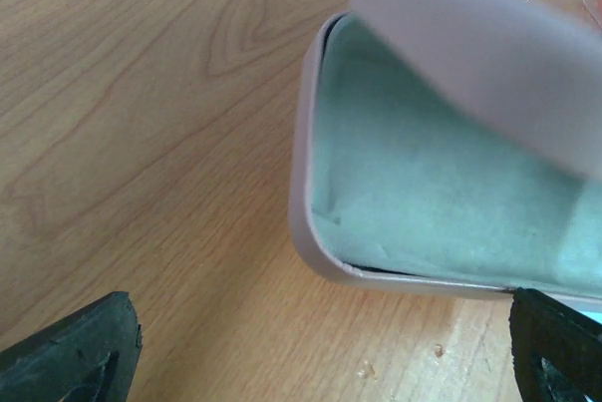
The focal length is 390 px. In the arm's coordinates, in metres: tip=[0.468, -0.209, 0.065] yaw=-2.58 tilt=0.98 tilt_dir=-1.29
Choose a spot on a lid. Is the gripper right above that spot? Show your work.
Lid: at (583, 99)
Spot straight below the gripper: (261, 336)
Gap right in the image ≈ 0.017 m
Gap up in the image ≈ 0.025 m
Image right, in the arm's axes = (cos(yaw), sin(yaw)) = (cos(-2.58), sin(-2.58)) = (-0.846, -0.533)
Image up, in the arm's axes = (-sin(yaw), cos(yaw)) = (0.533, -0.846)
Move = gap right · image right + gap up · image up = 0.017 · (-0.846, -0.533) + 0.025 · (0.533, -0.846) = (-0.001, -0.030) m
Target = tip + move = (0.468, -0.209) + (-0.001, -0.030) = (0.467, -0.239) m
Length of the move = √((-0.001)² + (-0.030)²) = 0.030 m
Lined up (within 0.02 m)? 0.030 ≥ 0.02, so no
